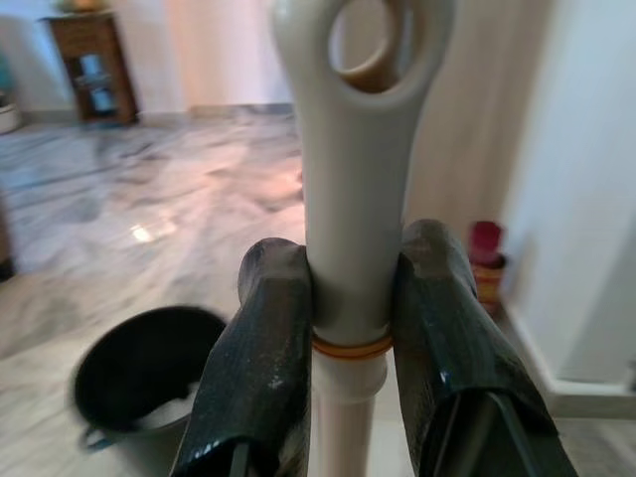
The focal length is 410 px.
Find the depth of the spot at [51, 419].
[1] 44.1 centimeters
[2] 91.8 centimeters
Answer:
[2] 91.8 centimeters
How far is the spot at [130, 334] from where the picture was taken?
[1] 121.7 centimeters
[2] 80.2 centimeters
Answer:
[2] 80.2 centimeters
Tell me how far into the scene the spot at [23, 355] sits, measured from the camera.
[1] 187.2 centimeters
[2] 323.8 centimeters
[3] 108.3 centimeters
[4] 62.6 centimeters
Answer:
[3] 108.3 centimeters
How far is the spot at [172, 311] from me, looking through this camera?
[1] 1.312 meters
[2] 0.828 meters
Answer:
[2] 0.828 meters
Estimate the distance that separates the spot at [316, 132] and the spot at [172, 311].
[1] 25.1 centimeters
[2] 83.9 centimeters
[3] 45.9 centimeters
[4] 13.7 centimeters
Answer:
[2] 83.9 centimeters
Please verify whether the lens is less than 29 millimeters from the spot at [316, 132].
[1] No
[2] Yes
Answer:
[1] No
